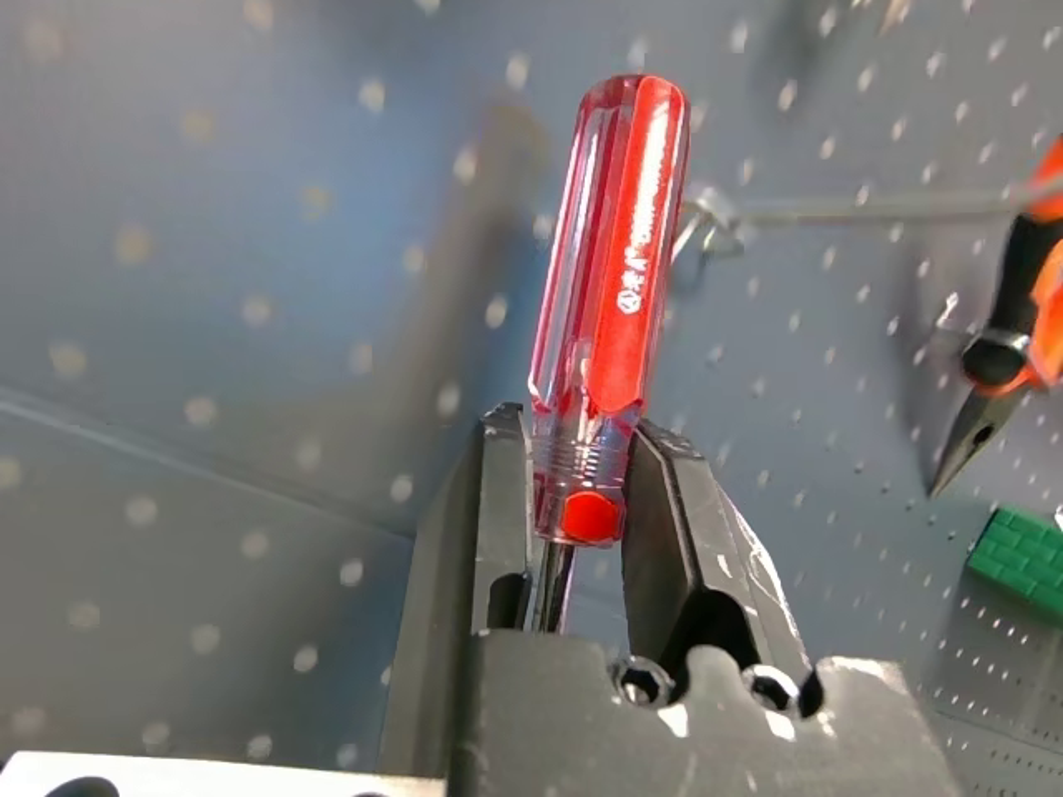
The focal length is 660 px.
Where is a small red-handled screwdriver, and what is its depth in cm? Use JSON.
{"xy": [612, 283], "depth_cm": 16.8}
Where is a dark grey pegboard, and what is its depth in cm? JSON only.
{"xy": [249, 249], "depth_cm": 14.4}
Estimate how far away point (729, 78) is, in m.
0.20
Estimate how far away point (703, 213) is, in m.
0.21
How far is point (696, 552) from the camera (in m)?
0.12
